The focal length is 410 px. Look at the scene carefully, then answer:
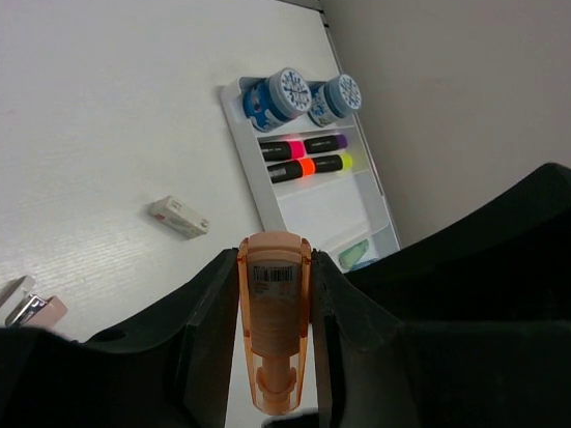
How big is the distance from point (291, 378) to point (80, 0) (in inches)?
17.06

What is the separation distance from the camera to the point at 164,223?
0.42m

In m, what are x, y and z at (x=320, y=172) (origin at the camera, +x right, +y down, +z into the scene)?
(0.056, -0.066, 0.647)

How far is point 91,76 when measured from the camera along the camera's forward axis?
40.2 cm

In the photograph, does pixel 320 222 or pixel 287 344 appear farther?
pixel 320 222

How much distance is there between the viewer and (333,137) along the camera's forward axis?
677mm

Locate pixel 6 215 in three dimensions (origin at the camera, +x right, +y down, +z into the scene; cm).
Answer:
(-22.1, 0.1, 32.2)

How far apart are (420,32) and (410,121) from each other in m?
0.17

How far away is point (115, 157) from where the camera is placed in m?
0.40

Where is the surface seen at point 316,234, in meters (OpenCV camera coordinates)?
(0.046, 0.031, 0.605)

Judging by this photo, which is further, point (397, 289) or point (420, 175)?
point (420, 175)

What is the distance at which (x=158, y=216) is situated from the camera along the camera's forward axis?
415 mm

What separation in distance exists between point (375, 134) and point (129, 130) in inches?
23.04

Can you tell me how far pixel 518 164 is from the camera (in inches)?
28.44

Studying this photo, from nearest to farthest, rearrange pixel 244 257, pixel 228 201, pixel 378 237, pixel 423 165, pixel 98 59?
pixel 244 257
pixel 98 59
pixel 228 201
pixel 378 237
pixel 423 165

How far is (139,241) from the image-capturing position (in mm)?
401

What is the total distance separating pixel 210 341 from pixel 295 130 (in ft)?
1.85

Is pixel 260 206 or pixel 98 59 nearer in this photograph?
pixel 98 59

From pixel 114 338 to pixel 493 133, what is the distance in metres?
0.80

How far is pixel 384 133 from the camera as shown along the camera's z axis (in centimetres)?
86.1

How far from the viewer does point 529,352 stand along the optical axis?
32mm

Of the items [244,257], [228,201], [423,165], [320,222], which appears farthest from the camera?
[423,165]

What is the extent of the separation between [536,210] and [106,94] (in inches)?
15.76
